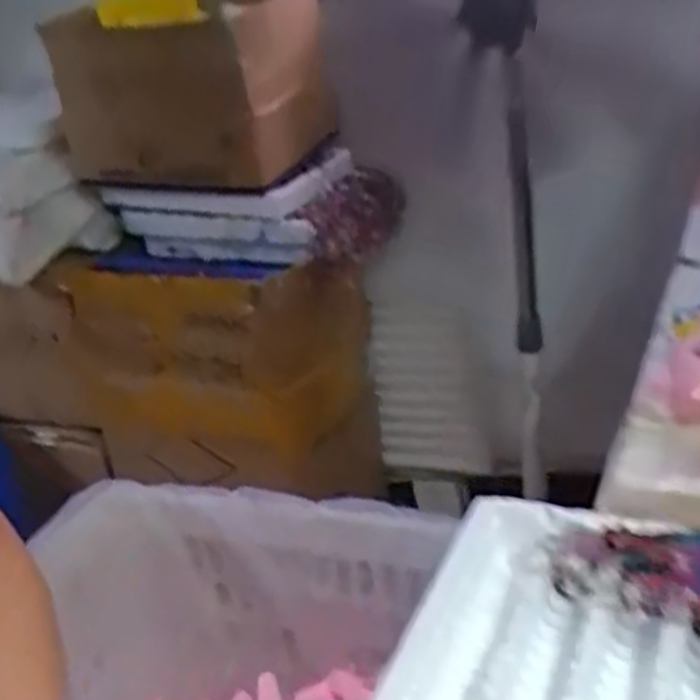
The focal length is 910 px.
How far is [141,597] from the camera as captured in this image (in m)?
1.22

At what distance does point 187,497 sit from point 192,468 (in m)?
0.36

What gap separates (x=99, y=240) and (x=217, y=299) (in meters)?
0.33

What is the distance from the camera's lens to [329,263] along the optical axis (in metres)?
1.42

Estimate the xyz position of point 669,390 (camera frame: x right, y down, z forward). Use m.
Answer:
(0.223, 0.028, 0.631)

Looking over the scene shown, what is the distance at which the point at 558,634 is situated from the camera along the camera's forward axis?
0.44 metres

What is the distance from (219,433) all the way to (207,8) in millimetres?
671

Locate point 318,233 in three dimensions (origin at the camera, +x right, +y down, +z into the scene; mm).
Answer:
(-49, -181, 1421)

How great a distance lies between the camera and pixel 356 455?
1600 millimetres

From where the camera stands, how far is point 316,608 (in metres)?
1.15

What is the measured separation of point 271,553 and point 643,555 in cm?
78.4

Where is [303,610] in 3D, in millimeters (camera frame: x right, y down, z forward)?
(-60, 334, 1163)

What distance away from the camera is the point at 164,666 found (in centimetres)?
121.2

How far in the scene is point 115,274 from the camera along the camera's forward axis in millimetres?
1475

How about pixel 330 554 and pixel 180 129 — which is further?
pixel 180 129

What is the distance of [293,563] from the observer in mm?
1154

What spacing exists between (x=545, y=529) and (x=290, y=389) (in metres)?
1.05

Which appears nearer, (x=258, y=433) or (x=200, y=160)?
(x=200, y=160)

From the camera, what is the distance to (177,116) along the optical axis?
4.234 ft

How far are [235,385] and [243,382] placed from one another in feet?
0.04

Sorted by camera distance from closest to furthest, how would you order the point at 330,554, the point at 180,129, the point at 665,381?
the point at 665,381, the point at 330,554, the point at 180,129

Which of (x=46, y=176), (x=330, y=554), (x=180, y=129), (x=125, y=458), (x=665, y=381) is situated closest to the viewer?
(x=665, y=381)
